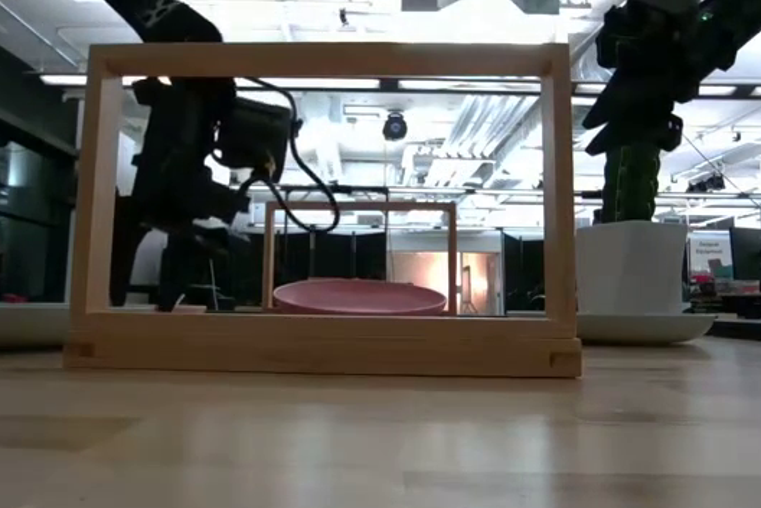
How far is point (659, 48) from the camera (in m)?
0.41
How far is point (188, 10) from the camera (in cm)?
44.0
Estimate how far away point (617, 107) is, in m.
0.43
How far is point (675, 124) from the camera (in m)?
0.49
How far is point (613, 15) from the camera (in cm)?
45.7
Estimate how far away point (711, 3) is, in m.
0.43
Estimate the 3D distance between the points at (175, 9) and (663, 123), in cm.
47.8
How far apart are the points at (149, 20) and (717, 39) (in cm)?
51.4
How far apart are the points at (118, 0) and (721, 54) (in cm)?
55.3
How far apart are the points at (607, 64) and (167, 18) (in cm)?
45.0
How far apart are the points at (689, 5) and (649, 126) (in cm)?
12.1
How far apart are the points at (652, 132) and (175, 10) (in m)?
0.47
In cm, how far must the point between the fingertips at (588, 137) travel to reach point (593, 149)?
1.8
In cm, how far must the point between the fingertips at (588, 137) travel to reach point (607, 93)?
4.3
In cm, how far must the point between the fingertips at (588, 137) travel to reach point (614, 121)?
4.4
